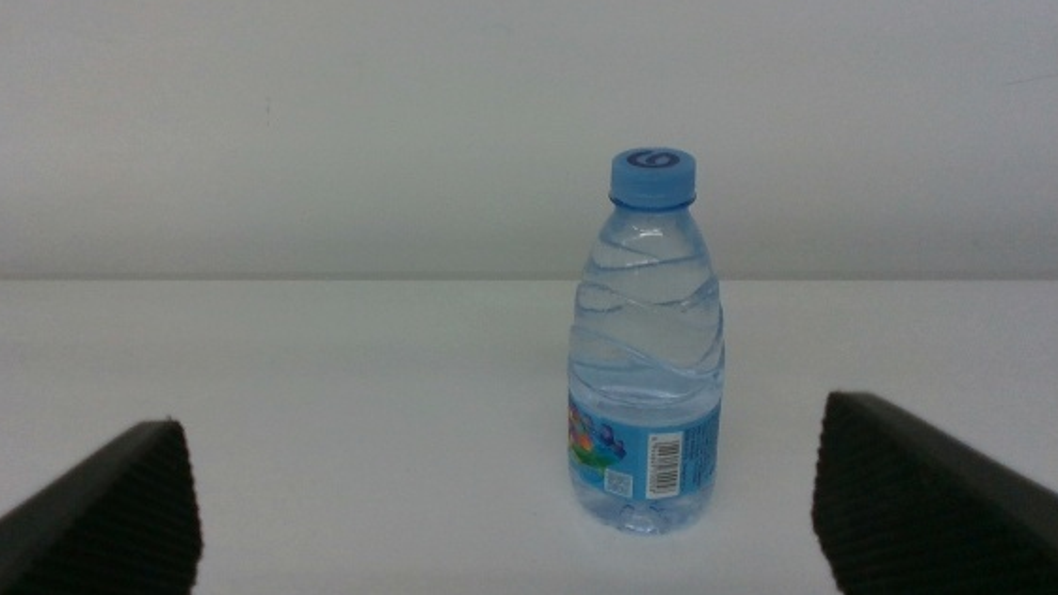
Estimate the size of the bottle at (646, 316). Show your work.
Physical span ≈ 16.6 cm
Edge pixels: (646, 149), (646, 533)
Span in the image = 533 - 149 = 384 px
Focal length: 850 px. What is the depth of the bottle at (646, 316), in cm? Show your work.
Depth = focal length · physical span / span in the image = 850 · 16.6 / 384 = 36.7 cm
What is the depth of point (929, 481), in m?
0.092
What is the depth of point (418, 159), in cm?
64.3
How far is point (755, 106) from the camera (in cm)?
60.6
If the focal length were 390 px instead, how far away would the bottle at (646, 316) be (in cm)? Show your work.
Depth = focal length · physical span / span in the image = 390 · 16.6 / 384 = 16.9 cm
